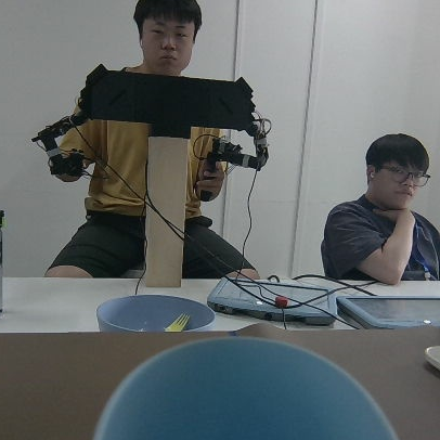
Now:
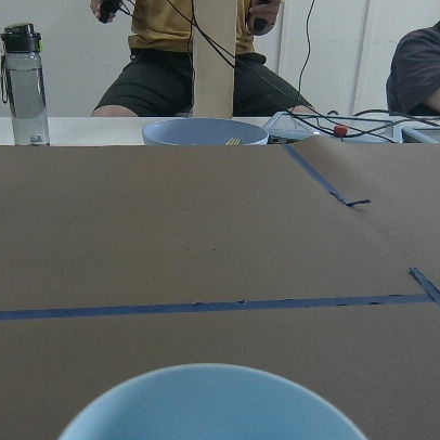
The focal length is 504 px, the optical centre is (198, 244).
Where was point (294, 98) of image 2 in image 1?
[239, 262]
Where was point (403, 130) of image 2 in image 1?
[338, 300]
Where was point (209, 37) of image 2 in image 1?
[161, 214]
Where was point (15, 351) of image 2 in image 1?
out of view
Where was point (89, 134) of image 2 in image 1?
[42, 299]
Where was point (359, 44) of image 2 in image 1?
[296, 205]
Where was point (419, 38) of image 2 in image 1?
[347, 211]
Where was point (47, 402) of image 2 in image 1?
out of view
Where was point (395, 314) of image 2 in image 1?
out of view
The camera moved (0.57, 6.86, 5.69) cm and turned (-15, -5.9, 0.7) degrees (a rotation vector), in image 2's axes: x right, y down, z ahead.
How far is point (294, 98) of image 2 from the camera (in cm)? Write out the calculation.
Same point in image 1: (239, 262)
Lens distortion: small
Corrected for the turn = (239, 262) rotated by (15, 5.9, -0.7) degrees = (293, 126)
Parallax in y = 126 - 98 = 28 px
Pixels from centre = 126 - 244 = -118 px
Depth = (focal length * move down - pixels from centre * move ahead) / parallax = (504 * 6.86 - (-118) * 5.69) / 28 = (3457.44 - (-671.42)) / 28 = 4128.86 / 28 = 147.5 cm
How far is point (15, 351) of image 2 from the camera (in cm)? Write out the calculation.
Same point in image 1: out of view, so can't triangulate
Estimated depth ~ 28.3 cm
